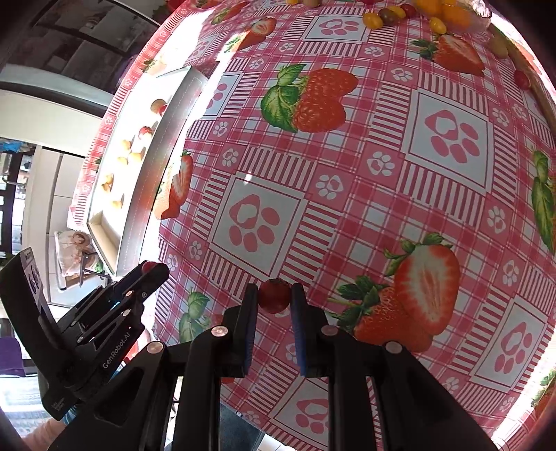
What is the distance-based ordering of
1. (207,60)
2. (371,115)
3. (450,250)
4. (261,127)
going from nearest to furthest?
1. (450,250)
2. (371,115)
3. (261,127)
4. (207,60)

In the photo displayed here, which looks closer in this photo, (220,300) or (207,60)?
(220,300)

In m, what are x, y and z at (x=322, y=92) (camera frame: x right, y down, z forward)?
(0.043, -0.124, 0.150)

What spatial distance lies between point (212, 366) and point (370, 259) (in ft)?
0.367

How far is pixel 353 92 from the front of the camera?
0.137 meters

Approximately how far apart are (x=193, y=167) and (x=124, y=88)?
340 millimetres

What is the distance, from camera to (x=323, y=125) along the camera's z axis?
14.8 cm

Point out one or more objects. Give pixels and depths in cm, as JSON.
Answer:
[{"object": "tray", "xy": [139, 194], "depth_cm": 21.6}]

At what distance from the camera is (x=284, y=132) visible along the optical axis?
6.42 inches

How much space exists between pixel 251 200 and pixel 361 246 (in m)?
0.093

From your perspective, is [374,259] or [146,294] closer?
[374,259]

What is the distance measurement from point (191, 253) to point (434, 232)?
0.207 m

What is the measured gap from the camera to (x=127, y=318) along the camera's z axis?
11.0cm

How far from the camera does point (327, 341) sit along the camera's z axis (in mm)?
73

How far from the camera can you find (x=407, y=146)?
118 mm

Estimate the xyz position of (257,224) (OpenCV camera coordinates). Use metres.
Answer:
(-0.012, -0.009, 0.169)

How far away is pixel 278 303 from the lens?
0.390 ft

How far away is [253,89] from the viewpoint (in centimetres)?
18.3
